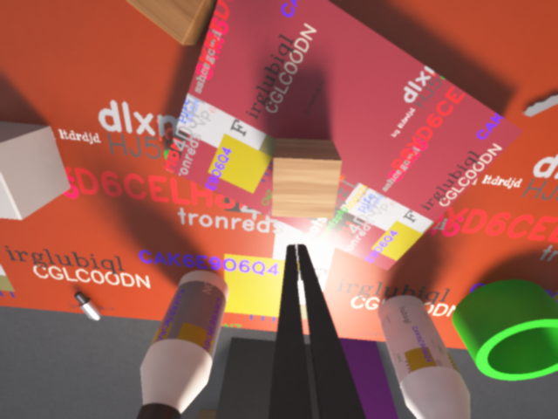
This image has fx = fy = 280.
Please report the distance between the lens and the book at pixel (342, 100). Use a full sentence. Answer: The book at pixel (342, 100) lies at roughly 185 mm from the camera.
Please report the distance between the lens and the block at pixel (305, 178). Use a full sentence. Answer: The block at pixel (305, 178) lies at roughly 171 mm from the camera.
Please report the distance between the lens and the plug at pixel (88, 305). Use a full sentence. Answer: The plug at pixel (88, 305) lies at roughly 313 mm from the camera.
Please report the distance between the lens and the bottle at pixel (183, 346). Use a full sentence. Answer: The bottle at pixel (183, 346) lies at roughly 222 mm from the camera.
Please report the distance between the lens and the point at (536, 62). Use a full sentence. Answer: The point at (536, 62) lies at roughly 188 mm from the camera.
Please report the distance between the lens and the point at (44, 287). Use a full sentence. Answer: The point at (44, 287) lies at roughly 315 mm from the camera.
